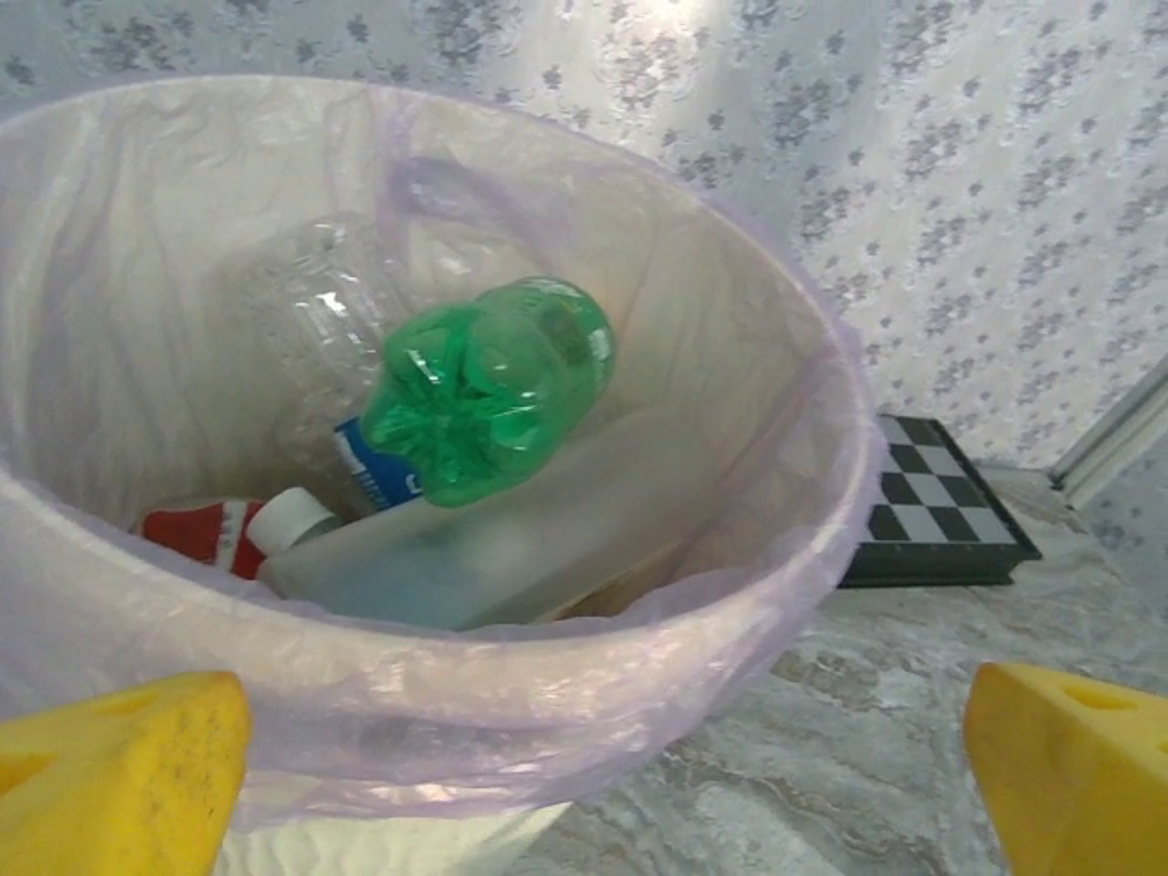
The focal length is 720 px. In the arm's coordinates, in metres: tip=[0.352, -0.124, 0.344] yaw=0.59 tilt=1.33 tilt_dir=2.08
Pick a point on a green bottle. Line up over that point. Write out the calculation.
Green bottle: pixel (482, 393)
Going straight down, the gripper lands: below the picture
Offset right in the picture ≈ -0.021 m
Offset up in the picture ≈ 0.119 m
Picture right, in the arm's axes = (cos(yaw), sin(yaw)) = (cos(0.59), sin(0.59)) = (0.831, 0.556)
Picture up, in the arm's axes = (-sin(yaw), cos(yaw)) = (-0.556, 0.831)
Move = offset right * picture right + offset up * picture up = -0.021 * (0.831, 0.556) + 0.119 * (-0.556, 0.831) = (-0.084, 0.087) m
Goal = tip + move = (0.352, -0.124) + (-0.084, 0.087) = (0.268, -0.037) m
Distance to move = sqrt((-0.084)^2 + 0.087^2) = 0.121 m
Lined up before the move (within 0.02 m)? 0.121 >= 0.02, so no
